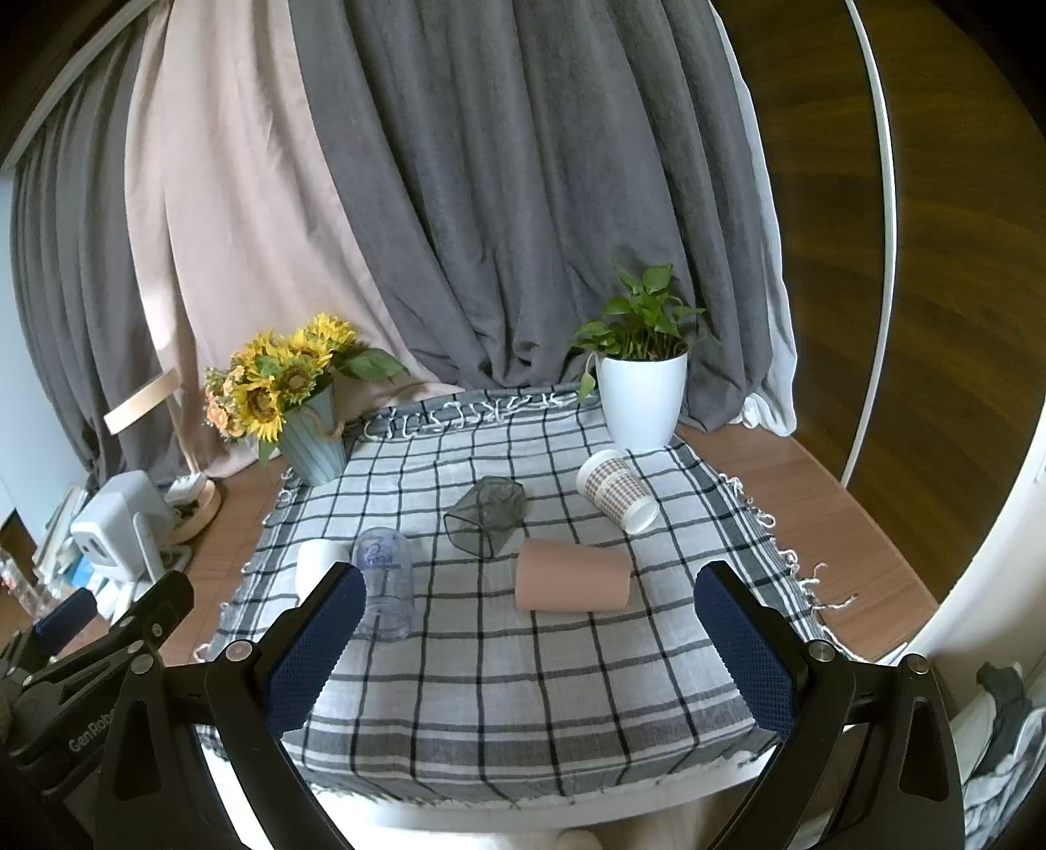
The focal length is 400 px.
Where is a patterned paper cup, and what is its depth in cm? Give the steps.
Position in the image: (618, 491)
Edges: (587, 460), (650, 524)
Apparent size = √((650 − 587)² + (524 − 460)²) = 90 px
Real size ≈ 10.9 cm
Depth = focal length × real size / apparent size = 400 × 10.9 / 90 = 48.4 cm
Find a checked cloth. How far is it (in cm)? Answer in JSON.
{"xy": [523, 667], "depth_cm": 33.6}
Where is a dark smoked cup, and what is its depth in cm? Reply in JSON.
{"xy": [488, 514], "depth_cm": 52.9}
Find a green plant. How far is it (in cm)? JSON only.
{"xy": [644, 386], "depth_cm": 53.4}
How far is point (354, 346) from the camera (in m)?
0.645
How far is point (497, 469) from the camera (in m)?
0.610
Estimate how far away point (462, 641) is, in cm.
36.7
